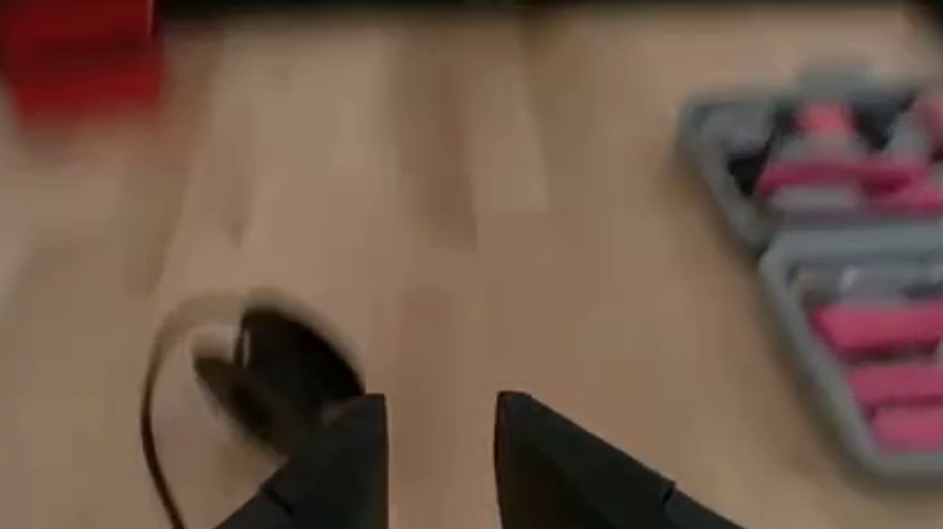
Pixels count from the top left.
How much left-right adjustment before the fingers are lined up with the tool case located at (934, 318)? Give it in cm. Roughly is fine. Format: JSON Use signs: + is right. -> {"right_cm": 25}
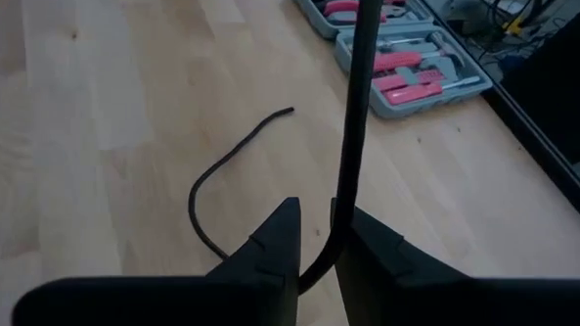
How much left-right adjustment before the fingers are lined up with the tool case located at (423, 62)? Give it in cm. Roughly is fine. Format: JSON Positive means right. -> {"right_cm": 17}
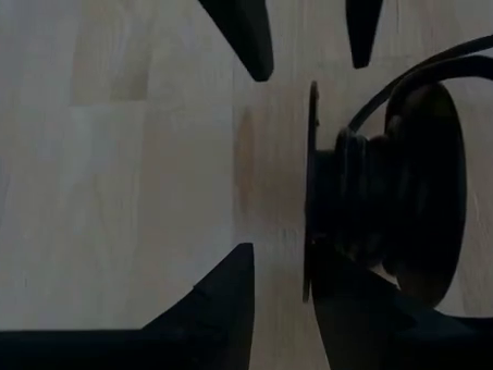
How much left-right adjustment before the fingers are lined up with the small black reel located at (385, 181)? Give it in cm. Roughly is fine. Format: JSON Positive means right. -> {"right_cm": 3}
